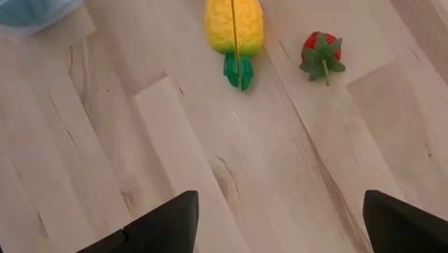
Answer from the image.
Give the sideways direction in the photo in which the small strawberry at (320, 51) must be moved to align with the gripper.
Answer: Left
Looking at the frame, which way is the pineapple at (248, 8) from the small strawberry at (320, 51), up or down?
Answer: Up
Is the pineapple at (248, 8) positioned to the right of the end effector? (yes/no)
Answer: No
